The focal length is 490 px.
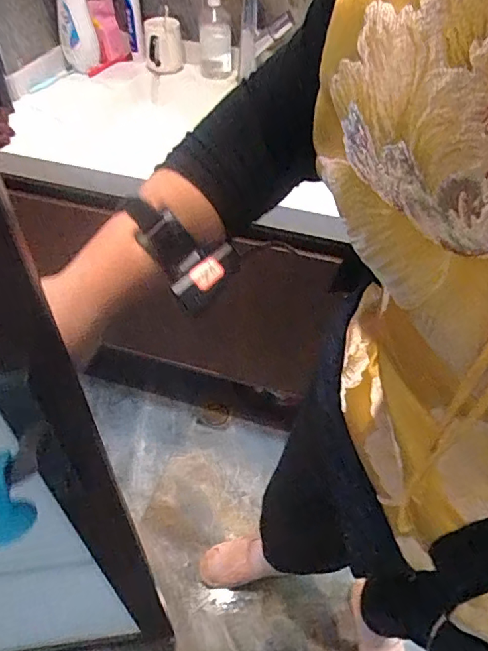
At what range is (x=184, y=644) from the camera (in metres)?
1.079

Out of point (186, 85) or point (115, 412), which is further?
point (115, 412)

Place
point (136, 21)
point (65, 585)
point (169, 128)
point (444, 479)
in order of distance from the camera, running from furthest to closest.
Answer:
point (169, 128) → point (136, 21) → point (65, 585) → point (444, 479)

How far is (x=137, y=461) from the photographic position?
1365 mm

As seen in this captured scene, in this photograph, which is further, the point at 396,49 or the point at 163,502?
the point at 163,502

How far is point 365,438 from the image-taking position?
1.283 feet

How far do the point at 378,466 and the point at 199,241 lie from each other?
0.237m

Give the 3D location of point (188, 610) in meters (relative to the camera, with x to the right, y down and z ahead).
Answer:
(-0.126, 0.651, 1.115)

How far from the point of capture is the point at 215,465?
1.362 meters

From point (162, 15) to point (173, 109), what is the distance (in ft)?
0.742

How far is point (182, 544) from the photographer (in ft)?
4.032

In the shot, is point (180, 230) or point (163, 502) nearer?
point (180, 230)

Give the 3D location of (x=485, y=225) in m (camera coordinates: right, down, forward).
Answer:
(0.088, -0.036, 0.179)

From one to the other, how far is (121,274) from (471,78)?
0.310 m

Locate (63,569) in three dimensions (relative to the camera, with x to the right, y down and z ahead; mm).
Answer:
(-248, 334, 670)

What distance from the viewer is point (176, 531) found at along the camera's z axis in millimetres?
1250

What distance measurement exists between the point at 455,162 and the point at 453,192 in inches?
0.41

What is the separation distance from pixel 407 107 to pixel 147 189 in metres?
0.256

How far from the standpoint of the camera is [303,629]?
43.52 inches

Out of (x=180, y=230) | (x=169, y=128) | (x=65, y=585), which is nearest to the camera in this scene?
(x=180, y=230)

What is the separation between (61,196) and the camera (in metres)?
0.949

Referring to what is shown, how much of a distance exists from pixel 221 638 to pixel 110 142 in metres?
1.208

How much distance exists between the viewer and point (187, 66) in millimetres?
1223
